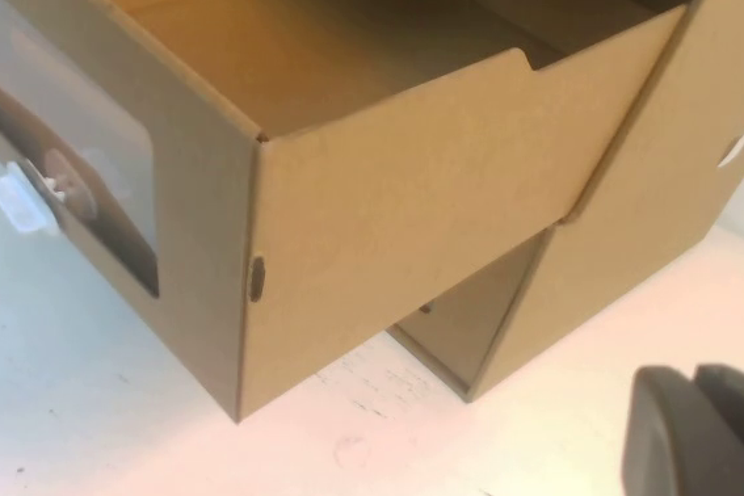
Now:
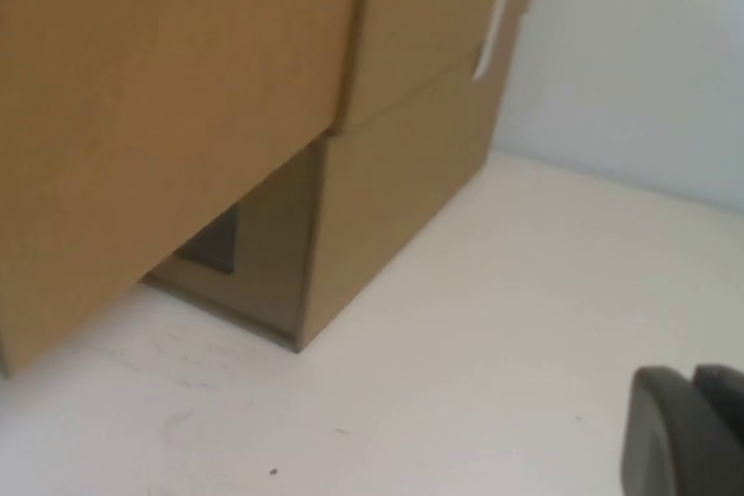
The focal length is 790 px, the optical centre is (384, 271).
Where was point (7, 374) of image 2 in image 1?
[238, 419]
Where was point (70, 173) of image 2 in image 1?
[334, 269]
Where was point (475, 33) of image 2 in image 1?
[735, 127]
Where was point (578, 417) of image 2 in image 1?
out of view
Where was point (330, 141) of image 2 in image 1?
[558, 227]
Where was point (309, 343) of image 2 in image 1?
[481, 395]
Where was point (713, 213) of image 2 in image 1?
out of view
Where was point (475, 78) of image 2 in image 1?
[720, 166]
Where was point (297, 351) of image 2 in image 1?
[468, 401]
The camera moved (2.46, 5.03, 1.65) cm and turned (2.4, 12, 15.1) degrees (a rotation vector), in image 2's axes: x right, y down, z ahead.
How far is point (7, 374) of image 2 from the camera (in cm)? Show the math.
Same point in image 1: (238, 419)
Lens distortion: small
Corrected for the turn = (238, 419) rotated by (-2.4, -12, -15.1) degrees = (110, 521)
Parallax in y = 521 - 374 = 147 px
Pixels from centre = 521 - 271 = 250 px
Depth = (focal length * move down - pixels from centre * move ahead) / parallax = (790 * 5.03 - 250 * 1.65) / 147 = (3973.7 - 412.5) / 147 = 3561.2 / 147 = 24.2 cm
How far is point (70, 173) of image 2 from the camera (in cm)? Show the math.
Same point in image 1: (334, 269)
Lens distortion: small
Corrected for the turn = (334, 269) rotated by (-2.4, -12, -15.1) degrees = (171, 338)
Parallax in y = 338 - 173 = 165 px
Pixels from centre = 338 - 271 = 67 px
Depth = (focal length * move down - pixels from centre * move ahead) / parallax = (790 * 5.03 - 67 * 1.65) / 165 = (3973.7 - 110.55) / 165 = 3863.15 / 165 = 23.4 cm
